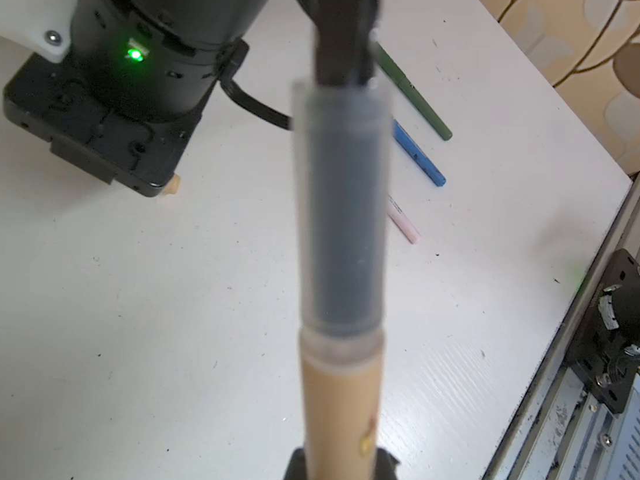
Along the camera's viewing axis, the point at (203, 76) is 0.167 m out.
In the comparison between the point at (514, 433) and the point at (66, 114), the closer to the camera is the point at (66, 114).
Of the point at (434, 301) and the point at (617, 210), the one farther from the camera is the point at (617, 210).
In this image, the depth of the point at (30, 66) is roughly 0.169 m.
